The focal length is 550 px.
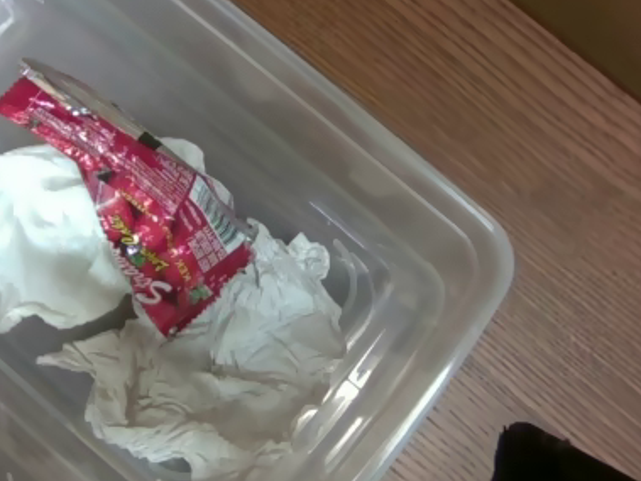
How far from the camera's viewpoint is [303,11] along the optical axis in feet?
1.011

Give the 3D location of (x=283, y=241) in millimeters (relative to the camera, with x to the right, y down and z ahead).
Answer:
(-20, 1, 288)

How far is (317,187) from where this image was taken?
292mm

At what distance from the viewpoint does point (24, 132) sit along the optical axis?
0.899 feet

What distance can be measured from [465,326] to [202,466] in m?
0.139

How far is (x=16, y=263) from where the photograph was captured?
0.821 feet

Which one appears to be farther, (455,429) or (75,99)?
(455,429)

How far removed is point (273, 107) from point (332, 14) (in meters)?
0.070

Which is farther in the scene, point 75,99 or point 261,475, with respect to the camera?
point 261,475

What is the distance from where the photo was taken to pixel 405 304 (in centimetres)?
29.3

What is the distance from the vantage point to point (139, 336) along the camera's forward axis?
253mm

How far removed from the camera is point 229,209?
0.244m

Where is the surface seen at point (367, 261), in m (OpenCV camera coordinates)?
(0.023, 0.011, 0.292)

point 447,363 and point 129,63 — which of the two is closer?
point 447,363

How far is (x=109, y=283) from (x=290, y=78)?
131 mm

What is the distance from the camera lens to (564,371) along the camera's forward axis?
30.4cm

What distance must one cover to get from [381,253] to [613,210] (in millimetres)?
128

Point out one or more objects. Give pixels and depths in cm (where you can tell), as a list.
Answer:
- clear tub [462,224]
- napkin [219,351]: 25.5 cm
